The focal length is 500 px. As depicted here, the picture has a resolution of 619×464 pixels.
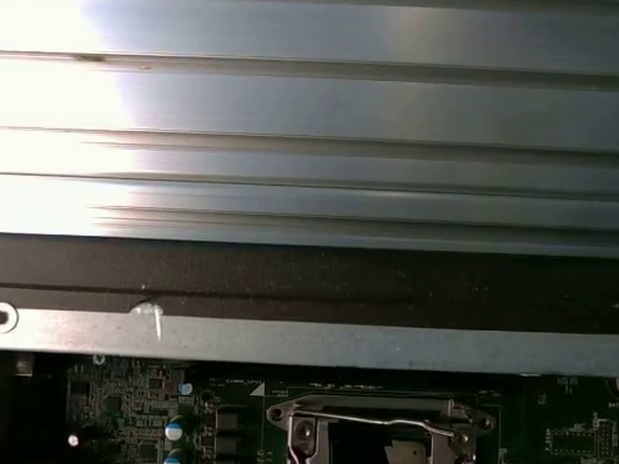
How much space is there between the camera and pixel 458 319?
76 millimetres

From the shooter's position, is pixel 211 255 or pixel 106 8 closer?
pixel 211 255

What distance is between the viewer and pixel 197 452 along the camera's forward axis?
0.22 m

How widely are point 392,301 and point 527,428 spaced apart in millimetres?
184

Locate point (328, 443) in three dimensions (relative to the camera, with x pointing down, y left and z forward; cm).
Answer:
(9.5, -0.9, 21.9)

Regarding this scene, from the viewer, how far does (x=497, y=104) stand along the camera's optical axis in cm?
25.2

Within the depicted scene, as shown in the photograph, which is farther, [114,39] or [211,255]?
[114,39]

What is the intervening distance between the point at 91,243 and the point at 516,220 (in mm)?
227

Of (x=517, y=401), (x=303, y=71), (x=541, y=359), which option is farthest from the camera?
(x=303, y=71)

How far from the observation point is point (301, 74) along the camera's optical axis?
0.837ft

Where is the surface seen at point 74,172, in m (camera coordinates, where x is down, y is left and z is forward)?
(-0.031, 0.124, 0.262)

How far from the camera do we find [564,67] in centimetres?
25.1

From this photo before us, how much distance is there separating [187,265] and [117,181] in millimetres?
204

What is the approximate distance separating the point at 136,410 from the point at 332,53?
0.651 feet

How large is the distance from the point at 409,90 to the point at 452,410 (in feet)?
0.52

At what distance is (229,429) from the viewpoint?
22.1cm

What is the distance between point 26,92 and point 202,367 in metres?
0.17

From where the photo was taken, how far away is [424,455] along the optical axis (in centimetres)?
21.3

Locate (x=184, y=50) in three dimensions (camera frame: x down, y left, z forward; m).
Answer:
(-0.094, 0.065, 0.256)

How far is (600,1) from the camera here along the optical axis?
25.2cm

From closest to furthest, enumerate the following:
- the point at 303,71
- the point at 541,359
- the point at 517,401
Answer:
the point at 541,359
the point at 517,401
the point at 303,71

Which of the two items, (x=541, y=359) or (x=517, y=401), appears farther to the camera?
(x=517, y=401)

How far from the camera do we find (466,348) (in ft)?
0.25
